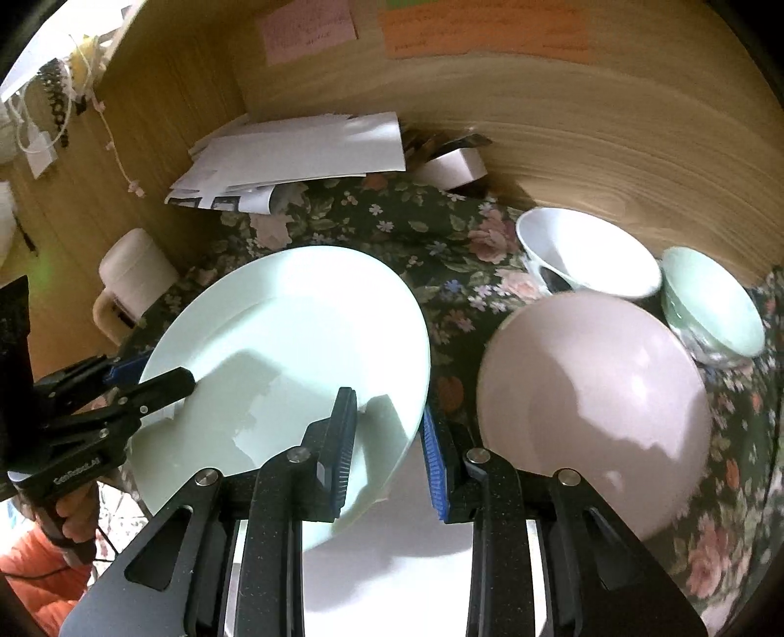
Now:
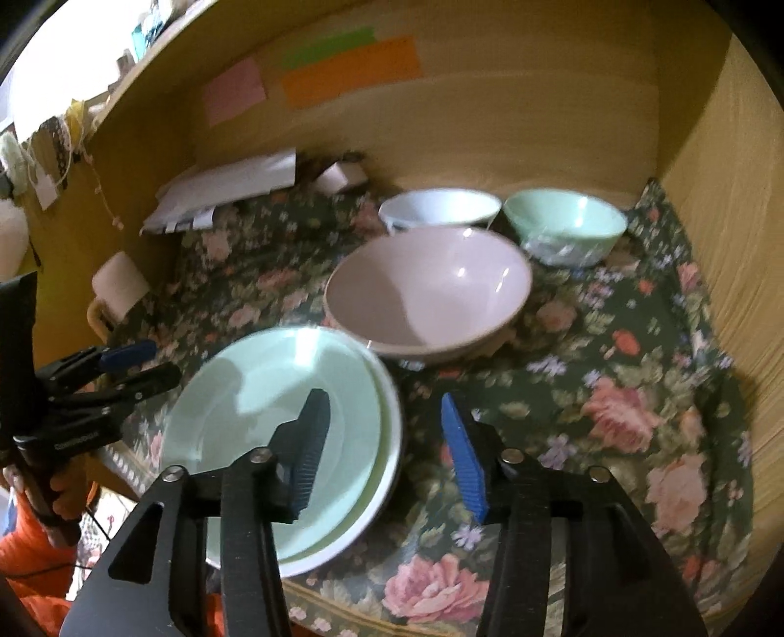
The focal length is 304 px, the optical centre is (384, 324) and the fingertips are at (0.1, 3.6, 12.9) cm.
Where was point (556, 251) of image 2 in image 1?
[707, 351]
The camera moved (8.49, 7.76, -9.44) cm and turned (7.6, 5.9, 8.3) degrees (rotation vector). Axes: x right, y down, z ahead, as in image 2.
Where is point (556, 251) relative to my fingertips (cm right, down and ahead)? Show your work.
In image 1: (707, 351)
Lens distortion: too large to triangulate
Estimated depth ≈ 25.6 cm
Right of the camera ≈ 16.8 cm
Down from the camera ≈ -7.2 cm
Offset = (right, down, depth) - fingertips = (16.8, -7.2, 25.6) - (0.1, 3.6, 12.9) = (16.7, -10.8, 12.7) cm
Would the fingertips close on that exact spot? no
